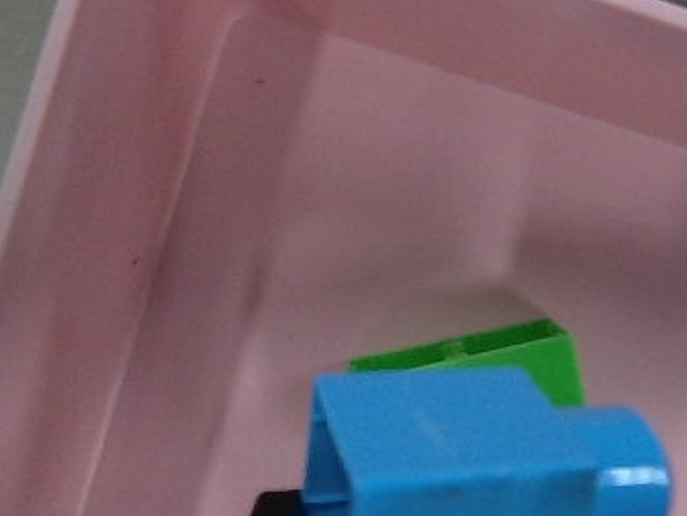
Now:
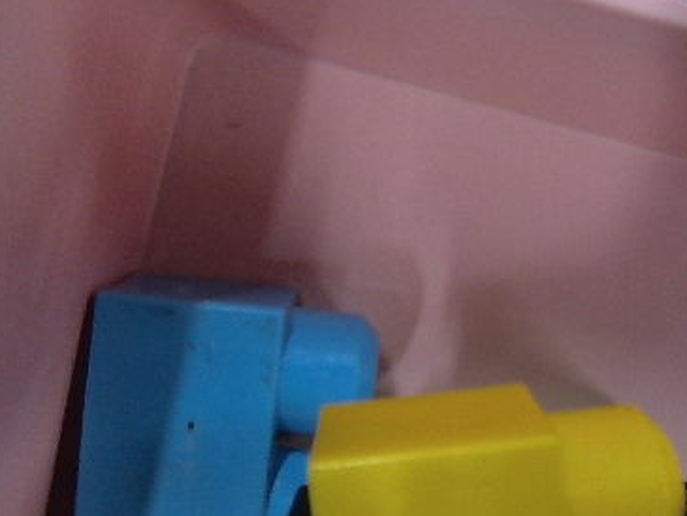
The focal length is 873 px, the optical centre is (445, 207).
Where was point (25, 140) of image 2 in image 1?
[118, 62]
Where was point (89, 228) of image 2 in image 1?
[148, 147]
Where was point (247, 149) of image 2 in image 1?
[269, 103]
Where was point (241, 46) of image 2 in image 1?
[269, 19]
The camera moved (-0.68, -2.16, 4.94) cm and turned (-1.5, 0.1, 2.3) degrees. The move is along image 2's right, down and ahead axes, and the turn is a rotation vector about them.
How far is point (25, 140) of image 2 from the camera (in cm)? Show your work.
Same point in image 1: (118, 62)
Lens distortion: small
With the camera's turn undone = (118, 62) rotated by (1.5, -0.1, -2.3) degrees = (109, 52)
Parallax in y = 52 - 140 = -88 px
Pixels from centre = 52 - 207 = -155 px
Depth = (focal length * move down - pixels from centre * move ahead) / parallax = (873 * (-2.16) - (-155) * 4.94) / (-88) = (-1885.68 - (-765.7)) / (-88) = -1119.98 / (-88) = 12.7 cm
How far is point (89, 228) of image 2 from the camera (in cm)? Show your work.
Same point in image 1: (148, 147)
Lens distortion: small
With the camera's turn undone = (148, 147) rotated by (1.5, -0.1, -2.3) degrees = (143, 136)
Parallax in y = 136 - 228 = -92 px
Pixels from centre = 136 - 207 = -71 px
Depth = (focal length * move down - pixels from centre * move ahead) / parallax = (873 * (-2.16) - (-71) * 4.94) / (-92) = (-1885.68 - (-350.74)) / (-92) = -1534.94 / (-92) = 16.7 cm
